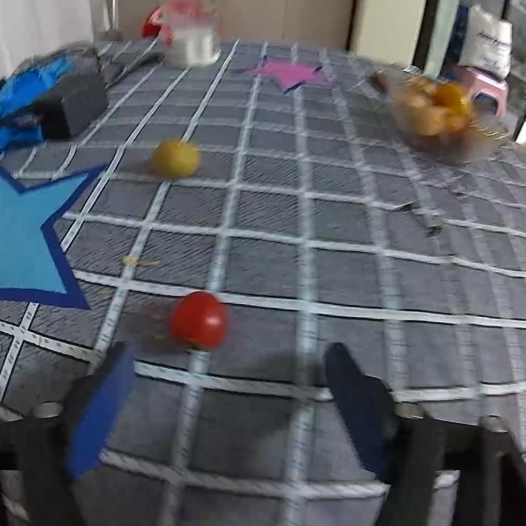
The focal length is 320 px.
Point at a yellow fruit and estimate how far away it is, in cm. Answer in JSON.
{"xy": [176, 158], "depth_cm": 18.0}
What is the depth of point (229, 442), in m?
0.104
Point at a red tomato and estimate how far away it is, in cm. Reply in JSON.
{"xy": [199, 320], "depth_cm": 11.7}
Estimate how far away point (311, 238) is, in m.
0.162
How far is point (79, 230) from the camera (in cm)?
16.6
